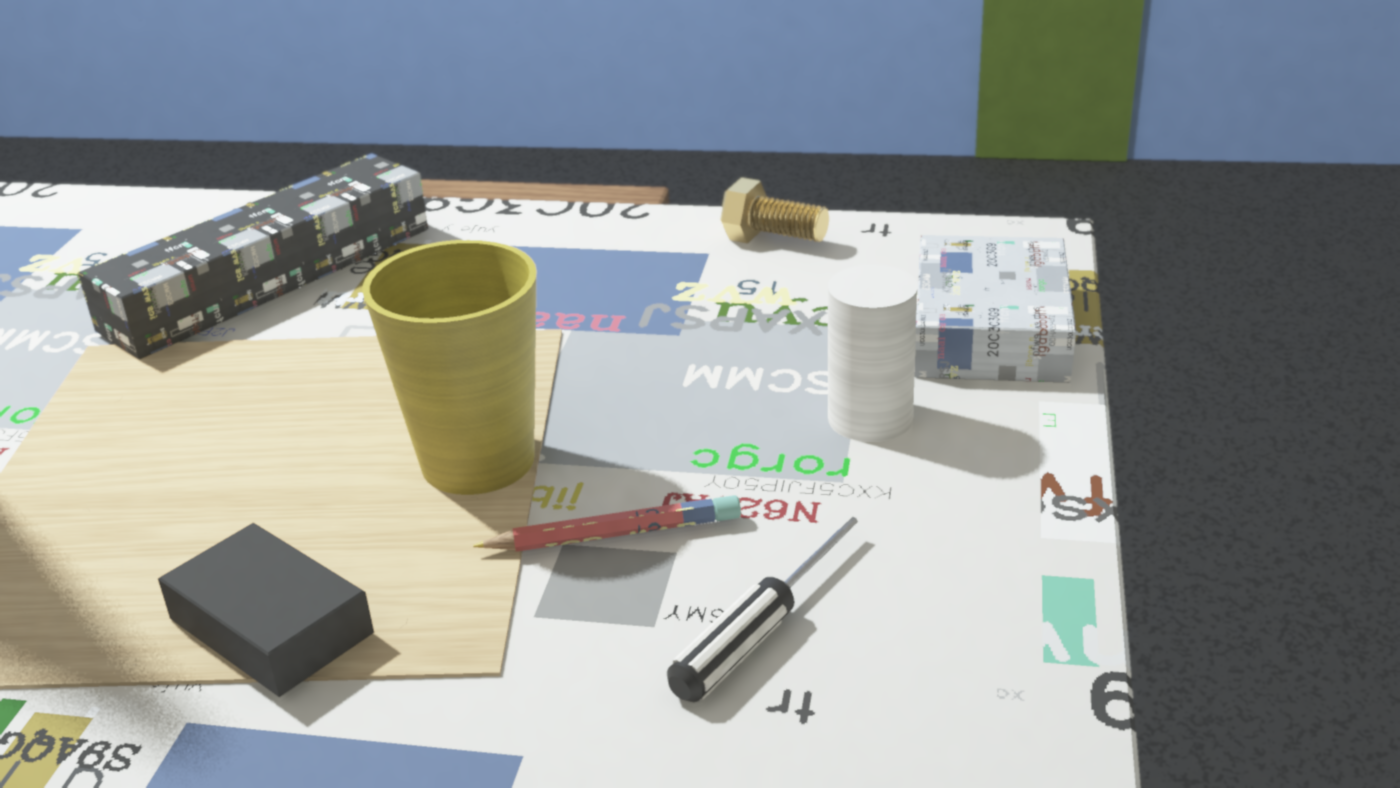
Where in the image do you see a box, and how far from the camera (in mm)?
(267, 607), 577 mm

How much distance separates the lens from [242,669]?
0.579 metres

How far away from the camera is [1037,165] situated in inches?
115.33

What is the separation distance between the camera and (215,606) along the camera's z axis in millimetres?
579

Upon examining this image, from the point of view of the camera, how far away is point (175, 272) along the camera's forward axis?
0.784 meters

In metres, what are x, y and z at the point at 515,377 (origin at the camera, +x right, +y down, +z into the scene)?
(-0.078, -0.007, 0.645)

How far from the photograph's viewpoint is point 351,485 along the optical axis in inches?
26.81

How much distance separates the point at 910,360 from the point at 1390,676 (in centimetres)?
129.7

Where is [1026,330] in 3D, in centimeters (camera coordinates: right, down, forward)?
(15.3, -3.0, 71.4)

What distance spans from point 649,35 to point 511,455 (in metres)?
2.400

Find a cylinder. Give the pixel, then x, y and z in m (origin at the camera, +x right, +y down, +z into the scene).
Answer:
(871, 352), at (0.075, -0.018, 0.668)

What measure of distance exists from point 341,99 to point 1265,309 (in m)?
1.848

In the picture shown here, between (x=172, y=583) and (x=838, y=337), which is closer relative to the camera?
(x=172, y=583)

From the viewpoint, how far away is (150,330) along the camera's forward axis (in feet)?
2.567

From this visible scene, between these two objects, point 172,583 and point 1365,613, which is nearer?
point 172,583

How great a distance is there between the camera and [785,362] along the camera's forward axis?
2.479 feet

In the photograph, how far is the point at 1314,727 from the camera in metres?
1.666

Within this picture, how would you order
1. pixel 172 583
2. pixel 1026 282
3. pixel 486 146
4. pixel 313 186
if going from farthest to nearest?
pixel 486 146 > pixel 313 186 > pixel 1026 282 > pixel 172 583

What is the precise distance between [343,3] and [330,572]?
2.631 m
